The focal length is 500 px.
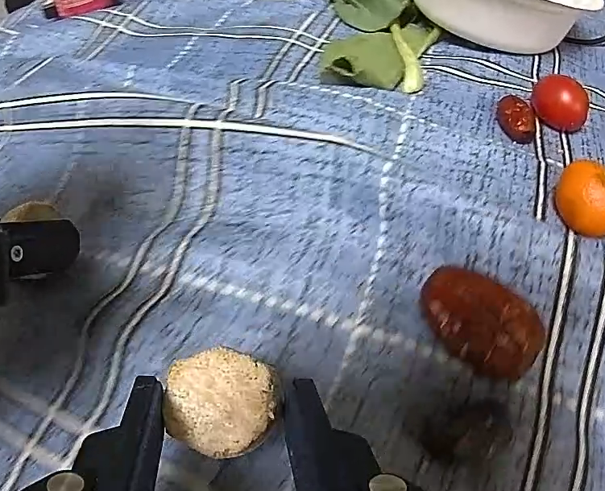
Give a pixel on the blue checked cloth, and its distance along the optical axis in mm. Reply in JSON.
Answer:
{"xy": [308, 207], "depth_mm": 194}

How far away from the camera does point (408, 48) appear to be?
0.270 metres

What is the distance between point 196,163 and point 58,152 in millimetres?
88

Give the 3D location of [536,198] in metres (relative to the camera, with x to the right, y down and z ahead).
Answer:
(0.103, -0.021, 0.200)

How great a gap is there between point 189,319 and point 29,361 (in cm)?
6.2

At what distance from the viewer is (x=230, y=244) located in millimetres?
190

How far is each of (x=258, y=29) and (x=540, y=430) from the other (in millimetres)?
290

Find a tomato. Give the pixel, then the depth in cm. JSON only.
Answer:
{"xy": [559, 102], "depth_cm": 22.2}

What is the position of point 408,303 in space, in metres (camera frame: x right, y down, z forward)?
(0.037, 0.020, 0.168)

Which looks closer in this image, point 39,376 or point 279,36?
point 39,376

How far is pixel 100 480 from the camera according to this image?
7.3 centimetres

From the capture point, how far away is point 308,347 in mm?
159

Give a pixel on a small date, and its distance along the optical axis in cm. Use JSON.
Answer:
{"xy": [517, 118], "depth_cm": 22.2}

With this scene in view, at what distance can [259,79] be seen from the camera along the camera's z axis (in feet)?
0.886

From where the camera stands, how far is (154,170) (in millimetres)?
219

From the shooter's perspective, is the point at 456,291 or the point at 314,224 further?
the point at 314,224

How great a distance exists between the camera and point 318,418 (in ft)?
0.325

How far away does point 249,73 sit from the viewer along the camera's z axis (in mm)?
275

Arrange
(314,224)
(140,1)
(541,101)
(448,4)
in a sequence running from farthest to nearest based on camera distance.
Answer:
1. (140,1)
2. (448,4)
3. (541,101)
4. (314,224)

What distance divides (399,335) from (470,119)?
0.434 ft

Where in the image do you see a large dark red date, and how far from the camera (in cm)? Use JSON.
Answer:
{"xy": [482, 323], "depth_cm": 14.0}
